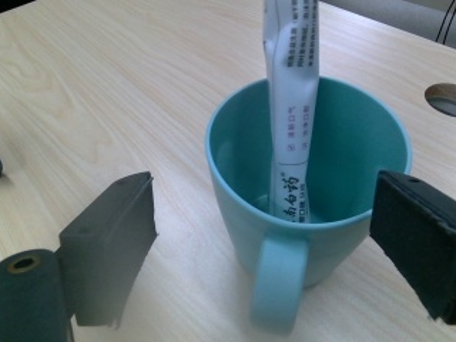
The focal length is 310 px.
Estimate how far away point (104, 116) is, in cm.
30.3
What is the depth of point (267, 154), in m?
0.194
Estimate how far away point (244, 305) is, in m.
0.188
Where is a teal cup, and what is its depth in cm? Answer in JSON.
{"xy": [289, 252], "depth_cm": 11.1}
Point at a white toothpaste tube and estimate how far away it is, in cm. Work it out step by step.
Position in the image: (289, 14)
Edges: (271, 111), (314, 111)
Span in the image = 314 - 271 = 43 px
Actual span ≈ 1.8 cm
Depth = focal length * actual span / span in the image = 310 * 1.8 / 43 = 13.0 cm
